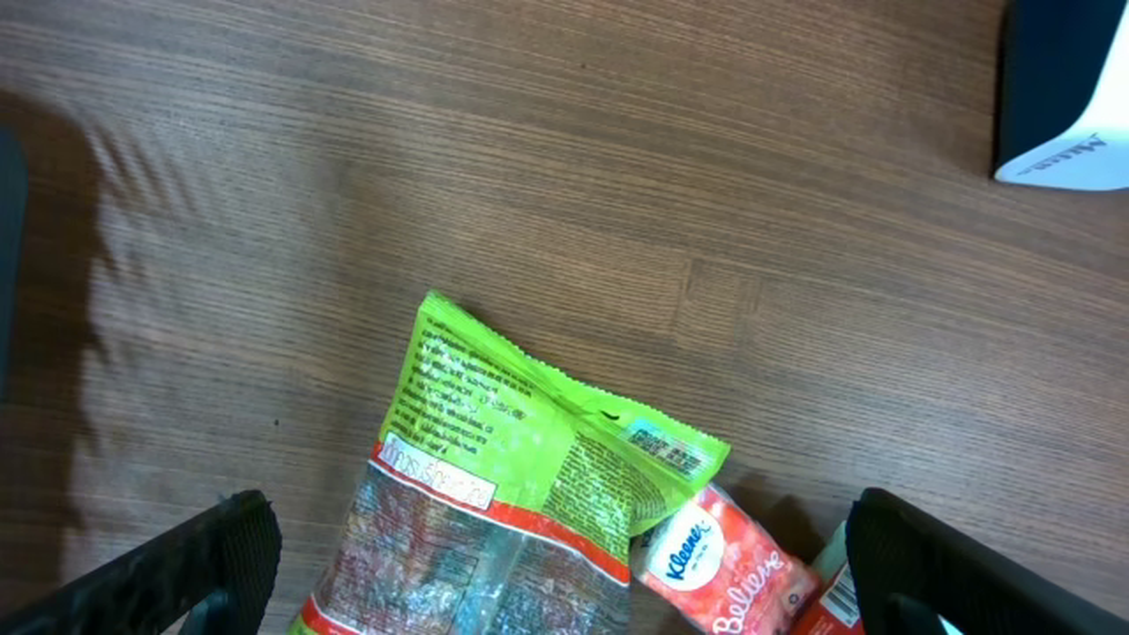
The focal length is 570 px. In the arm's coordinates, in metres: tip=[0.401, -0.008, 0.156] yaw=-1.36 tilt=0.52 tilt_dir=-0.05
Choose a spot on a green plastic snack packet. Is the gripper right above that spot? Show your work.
Green plastic snack packet: at (531, 468)
Going straight down, the gripper lands at: (513, 418)
Gap right in the picture ~ 0.008 m
Gap up in the picture ~ -0.019 m
Picture right, in the arm's axes = (cos(yaw), sin(yaw)) = (cos(-1.36), sin(-1.36)) = (0.209, -0.978)
Picture up, in the arm's axes = (-sin(yaw), cos(yaw)) = (0.978, 0.209)
Move = gap right * picture right + gap up * picture up = 0.008 * (0.209, -0.978) + (-0.019) * (0.978, 0.209) = (-0.017, -0.012) m
Target = tip + move = (0.401, -0.008) + (-0.017, -0.012) = (0.384, -0.020) m
Length of the move = sqrt((-0.017)**2 + (-0.012)**2) = 0.021 m
Lined up (within 0.02 m)? 0.021 >= 0.02, so no
